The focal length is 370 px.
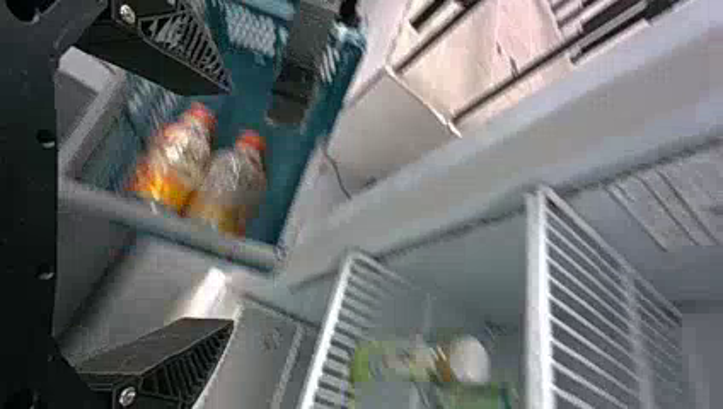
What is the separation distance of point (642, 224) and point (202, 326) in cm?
40.1

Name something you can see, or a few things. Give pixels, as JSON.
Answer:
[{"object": "basket", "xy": [290, 167]}]

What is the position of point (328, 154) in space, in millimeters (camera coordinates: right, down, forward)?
(-173, -216, 1644)

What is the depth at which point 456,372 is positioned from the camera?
360mm

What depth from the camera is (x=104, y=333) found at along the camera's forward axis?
701 mm

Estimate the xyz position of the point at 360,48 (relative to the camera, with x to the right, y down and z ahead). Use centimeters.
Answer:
(-0.5, -12.4, 29.6)

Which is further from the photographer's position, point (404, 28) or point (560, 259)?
point (404, 28)

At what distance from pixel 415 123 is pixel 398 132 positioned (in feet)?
0.279

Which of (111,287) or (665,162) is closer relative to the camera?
(665,162)

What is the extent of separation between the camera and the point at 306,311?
0.873 meters

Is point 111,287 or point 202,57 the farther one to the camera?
point 111,287

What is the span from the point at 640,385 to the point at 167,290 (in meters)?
0.812

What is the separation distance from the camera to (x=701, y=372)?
1.436 ft

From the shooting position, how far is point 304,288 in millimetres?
751

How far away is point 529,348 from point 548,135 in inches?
6.69

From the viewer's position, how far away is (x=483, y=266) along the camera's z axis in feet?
1.636

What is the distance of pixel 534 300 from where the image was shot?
278mm

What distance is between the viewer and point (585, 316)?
0.343 meters
